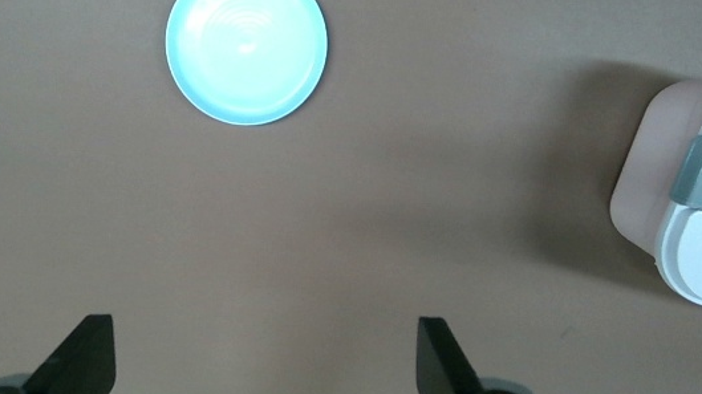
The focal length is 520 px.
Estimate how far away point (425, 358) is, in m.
0.143
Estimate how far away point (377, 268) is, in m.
0.646
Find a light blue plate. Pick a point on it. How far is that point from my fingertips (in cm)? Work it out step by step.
Where the fingertips would meet: pixel (265, 346), depth ≈ 16.4 cm
Light blue plate: pixel (247, 45), depth ≈ 59.6 cm
Ahead = object depth - fingertip depth = 59.6 - 16.4 = 43.2 cm
Right of the fingertips ≈ -4.8 cm
Down from the fingertips ≈ -18.5 cm
Distance = √(ahead² + right² + down²) = √(43.2² + (-4.8)² + (-18.5)²) = 47.2 cm
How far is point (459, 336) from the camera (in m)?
0.659
